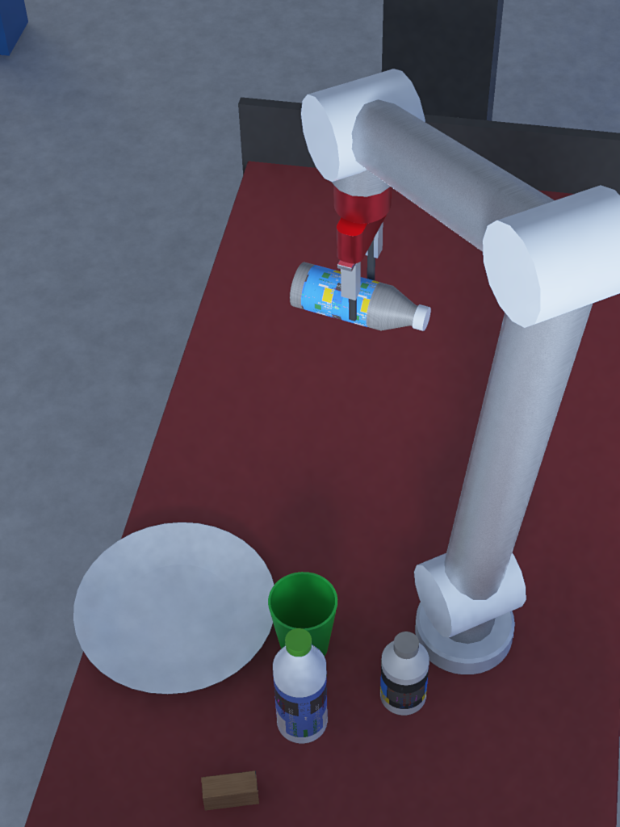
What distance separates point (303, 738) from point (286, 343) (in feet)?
2.24

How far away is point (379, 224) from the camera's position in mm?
1604

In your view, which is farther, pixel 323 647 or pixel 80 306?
pixel 80 306

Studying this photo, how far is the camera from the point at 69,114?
3846mm

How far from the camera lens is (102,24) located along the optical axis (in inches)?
163.01

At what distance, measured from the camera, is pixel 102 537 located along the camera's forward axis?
9.419 ft

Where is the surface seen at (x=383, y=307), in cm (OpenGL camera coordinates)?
(9.0, 12.9, -165.6)

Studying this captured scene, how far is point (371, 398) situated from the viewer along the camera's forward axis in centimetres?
203.6

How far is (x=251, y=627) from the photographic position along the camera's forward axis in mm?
1760

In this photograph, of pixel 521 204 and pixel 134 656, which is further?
pixel 134 656

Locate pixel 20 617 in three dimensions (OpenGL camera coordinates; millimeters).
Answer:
(-583, -411, -2743)

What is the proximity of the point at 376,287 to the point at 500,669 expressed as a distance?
20.01 inches

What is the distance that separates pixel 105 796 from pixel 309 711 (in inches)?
10.44

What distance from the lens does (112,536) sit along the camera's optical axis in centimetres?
287.2

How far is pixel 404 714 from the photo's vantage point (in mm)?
1686

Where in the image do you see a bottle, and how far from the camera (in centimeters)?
(404,674), 162.2 centimeters

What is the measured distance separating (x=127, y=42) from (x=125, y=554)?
260.6 centimetres
